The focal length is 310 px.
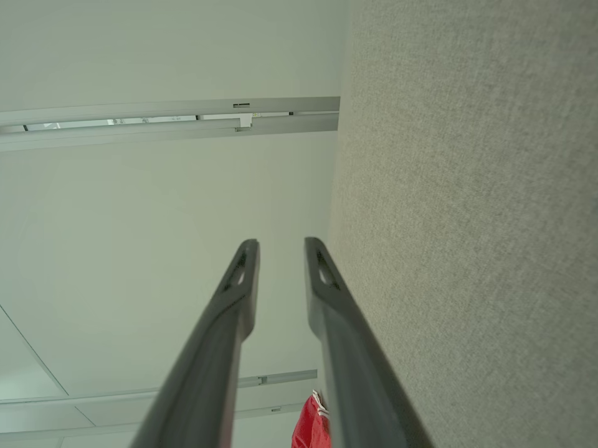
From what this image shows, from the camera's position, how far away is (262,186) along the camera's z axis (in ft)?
2.485

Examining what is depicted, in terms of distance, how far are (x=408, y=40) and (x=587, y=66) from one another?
0.150 metres

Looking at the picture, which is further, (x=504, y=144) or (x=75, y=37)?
(x=75, y=37)

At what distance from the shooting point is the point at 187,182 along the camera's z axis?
0.727 metres

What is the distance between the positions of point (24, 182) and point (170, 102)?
0.411 m

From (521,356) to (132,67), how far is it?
722 mm

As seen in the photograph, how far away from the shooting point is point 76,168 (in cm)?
66.4

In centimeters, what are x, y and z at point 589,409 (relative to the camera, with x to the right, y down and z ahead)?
(11.5, 7.3, 12.4)

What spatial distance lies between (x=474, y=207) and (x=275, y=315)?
917 mm

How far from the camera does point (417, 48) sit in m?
0.228

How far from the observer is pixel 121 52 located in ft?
1.847

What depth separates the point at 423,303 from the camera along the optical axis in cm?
22.9

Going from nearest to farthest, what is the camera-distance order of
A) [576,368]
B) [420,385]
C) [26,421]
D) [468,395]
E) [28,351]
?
[576,368]
[468,395]
[420,385]
[28,351]
[26,421]

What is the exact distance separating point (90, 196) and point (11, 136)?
0.655 ft

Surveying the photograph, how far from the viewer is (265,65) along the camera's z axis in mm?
616

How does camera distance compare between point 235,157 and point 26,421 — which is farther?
point 26,421

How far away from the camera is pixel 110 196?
0.716 m

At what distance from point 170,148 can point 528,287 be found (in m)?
0.695

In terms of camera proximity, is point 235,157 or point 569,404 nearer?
point 569,404

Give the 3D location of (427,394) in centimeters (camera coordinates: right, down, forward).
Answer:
(9.2, 12.4, 23.0)

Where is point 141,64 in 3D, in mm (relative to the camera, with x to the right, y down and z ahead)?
(-316, -322, 580)

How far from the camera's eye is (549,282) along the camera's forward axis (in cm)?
13.8

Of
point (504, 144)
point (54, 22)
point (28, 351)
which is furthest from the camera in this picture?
point (28, 351)
